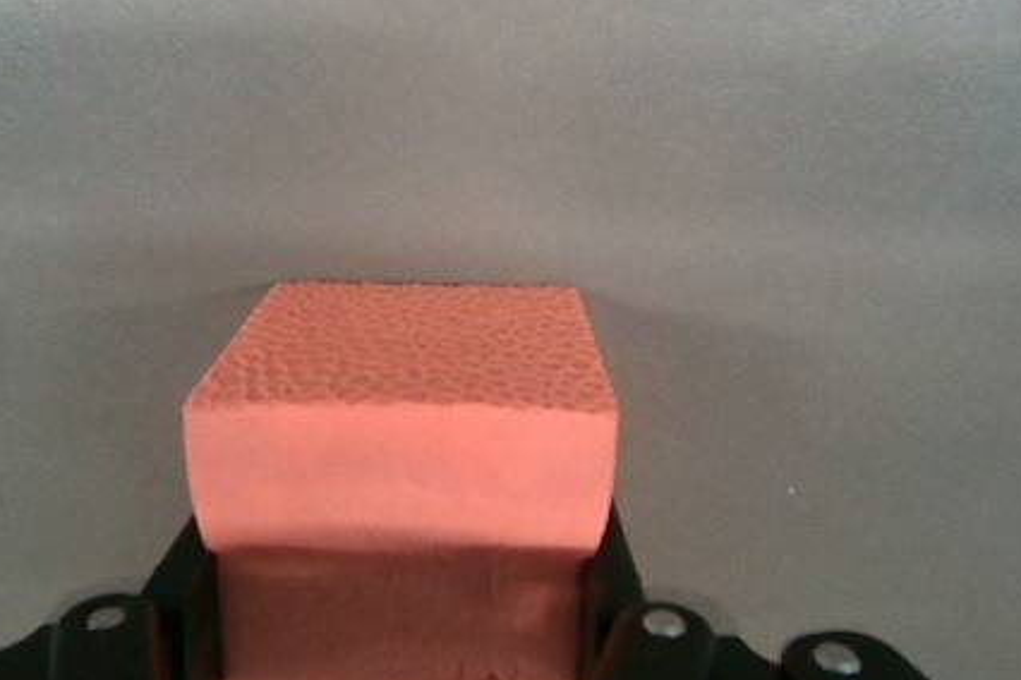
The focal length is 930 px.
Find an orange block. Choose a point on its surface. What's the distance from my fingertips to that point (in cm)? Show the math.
Where the fingertips would meet: at (409, 571), depth ≈ 16.4 cm
Orange block: at (399, 444), depth ≈ 12.8 cm
Ahead = object depth - fingertip depth = 12.8 - 16.4 = -3.6 cm
Right of the fingertips ≈ 0.1 cm
Down from the fingertips ≈ -3.1 cm
Distance = √(ahead² + right² + down²) = √((-3.6)² + 0.1² + (-3.1)²) = 4.8 cm
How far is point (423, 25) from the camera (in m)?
0.17
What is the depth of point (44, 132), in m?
0.17
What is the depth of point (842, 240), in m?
0.17
